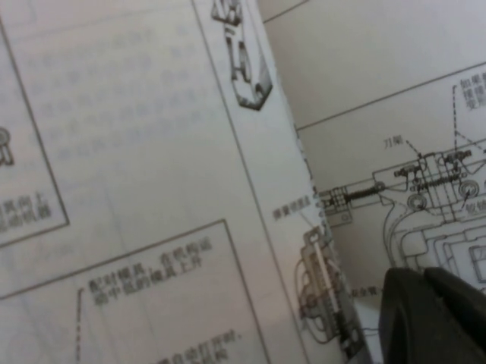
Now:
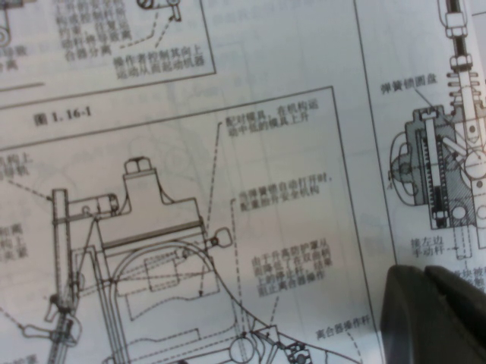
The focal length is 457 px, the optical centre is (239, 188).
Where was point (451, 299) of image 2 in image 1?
on the gripper
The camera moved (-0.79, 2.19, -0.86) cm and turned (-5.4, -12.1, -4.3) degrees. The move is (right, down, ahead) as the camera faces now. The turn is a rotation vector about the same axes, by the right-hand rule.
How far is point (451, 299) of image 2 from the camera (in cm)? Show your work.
In image 1: it moves with the camera, so can't triangulate
Depth: about 9.4 cm
